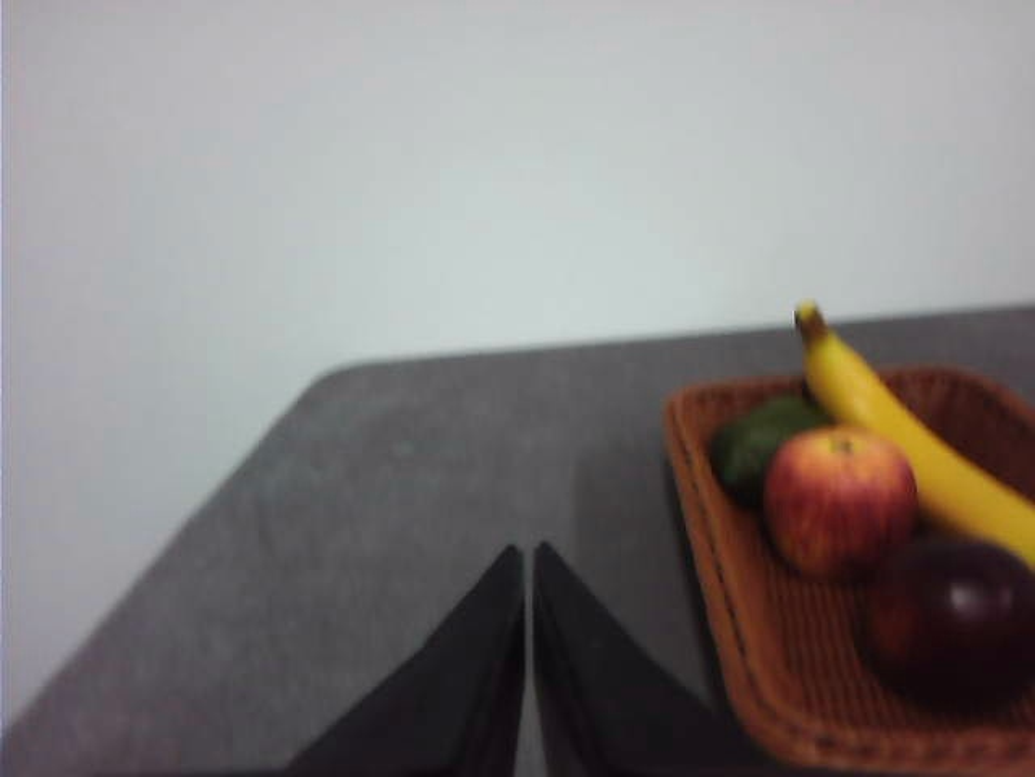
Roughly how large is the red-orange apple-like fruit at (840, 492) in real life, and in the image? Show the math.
Actual size ≈ 7.4 cm
Opposite edges: (840, 424), (840, 578)
Apparent size = 578 − 424 = 154 px
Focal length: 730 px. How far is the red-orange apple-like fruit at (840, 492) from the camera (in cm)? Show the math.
Distance from the camera = focal length × actual size ÷ apparent size = 730 × 7.4 ÷ 154 = 35.1 cm
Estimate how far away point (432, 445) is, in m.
0.59
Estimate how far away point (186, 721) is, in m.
0.34
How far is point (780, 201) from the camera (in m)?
0.69
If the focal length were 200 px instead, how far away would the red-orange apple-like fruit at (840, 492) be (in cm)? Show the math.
Distance from the camera = focal length × actual size ÷ apparent size = 200 × 7.4 ÷ 154 = 9.6 cm
